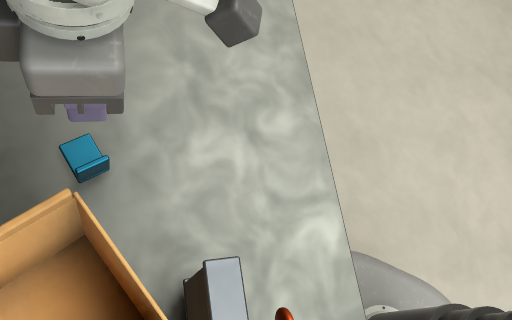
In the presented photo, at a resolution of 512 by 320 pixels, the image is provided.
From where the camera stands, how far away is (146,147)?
45.3 centimetres

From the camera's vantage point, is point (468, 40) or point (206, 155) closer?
point (206, 155)

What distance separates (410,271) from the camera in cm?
142.2

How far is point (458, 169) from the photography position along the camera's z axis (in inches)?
64.57

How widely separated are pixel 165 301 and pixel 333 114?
1.25m

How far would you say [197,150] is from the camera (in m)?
0.47

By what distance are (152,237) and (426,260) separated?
125.4 cm

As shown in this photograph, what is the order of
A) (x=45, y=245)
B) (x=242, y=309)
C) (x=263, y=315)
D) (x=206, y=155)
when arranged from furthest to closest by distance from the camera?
1. (x=206, y=155)
2. (x=263, y=315)
3. (x=45, y=245)
4. (x=242, y=309)

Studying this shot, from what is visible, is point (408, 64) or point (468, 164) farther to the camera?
point (408, 64)

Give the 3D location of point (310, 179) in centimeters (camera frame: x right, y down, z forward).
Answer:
(6.1, 2.2, 49.5)

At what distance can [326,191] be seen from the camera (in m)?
0.49

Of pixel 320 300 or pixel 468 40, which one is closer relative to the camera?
pixel 320 300

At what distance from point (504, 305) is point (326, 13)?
4.051 ft

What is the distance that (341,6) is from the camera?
1784 millimetres

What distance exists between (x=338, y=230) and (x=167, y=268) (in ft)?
0.62

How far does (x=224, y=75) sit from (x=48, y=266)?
0.896ft

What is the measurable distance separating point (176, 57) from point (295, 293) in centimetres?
29.0

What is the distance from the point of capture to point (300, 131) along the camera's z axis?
0.52m

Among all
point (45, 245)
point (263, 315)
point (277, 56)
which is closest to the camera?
point (45, 245)

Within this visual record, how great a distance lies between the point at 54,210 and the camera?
0.975ft

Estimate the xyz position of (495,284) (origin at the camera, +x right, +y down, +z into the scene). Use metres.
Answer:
(0.815, 0.424, 1.497)

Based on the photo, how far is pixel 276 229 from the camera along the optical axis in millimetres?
461

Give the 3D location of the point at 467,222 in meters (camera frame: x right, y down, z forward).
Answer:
(0.751, 0.222, 1.561)
